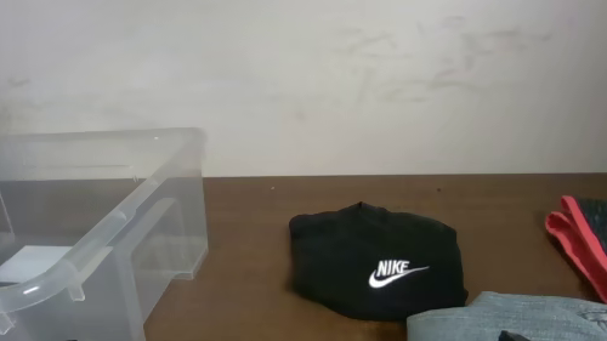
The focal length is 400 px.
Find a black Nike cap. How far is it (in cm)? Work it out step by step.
Position in the image: (378, 262)
Edges: (293, 266), (460, 256)
Size in pixels = √((460 − 293)² + (266 − 256)²) = 167 px
Real size ≈ 15.6 cm
Distance = focal length × real size ÷ size in pixels = 400 × 15.6 ÷ 167 = 37.4 cm
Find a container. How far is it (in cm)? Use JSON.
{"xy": [80, 202], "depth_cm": 44.3}
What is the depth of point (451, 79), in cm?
51.2
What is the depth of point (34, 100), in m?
0.633
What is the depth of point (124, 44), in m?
0.561
